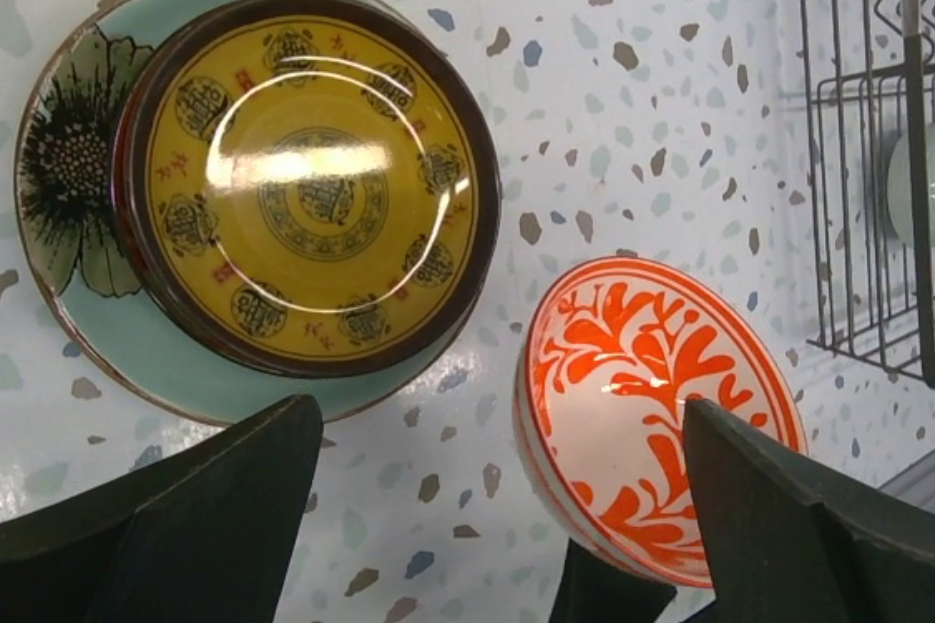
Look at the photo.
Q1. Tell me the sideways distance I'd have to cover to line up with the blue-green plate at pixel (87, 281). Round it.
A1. 0.16 m to the left

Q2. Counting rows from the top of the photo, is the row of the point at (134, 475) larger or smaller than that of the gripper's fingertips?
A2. larger

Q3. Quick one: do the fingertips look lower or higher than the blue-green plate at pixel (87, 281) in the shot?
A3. lower

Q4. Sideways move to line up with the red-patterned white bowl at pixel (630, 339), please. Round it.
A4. 0.05 m to the right

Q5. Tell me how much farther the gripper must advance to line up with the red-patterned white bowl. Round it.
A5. 0.08 m

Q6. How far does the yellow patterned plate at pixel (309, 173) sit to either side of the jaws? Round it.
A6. 0.08 m to the left

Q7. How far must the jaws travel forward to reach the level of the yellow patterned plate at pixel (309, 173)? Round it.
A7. 0.13 m

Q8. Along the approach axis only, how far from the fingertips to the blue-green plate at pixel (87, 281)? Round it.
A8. 0.09 m

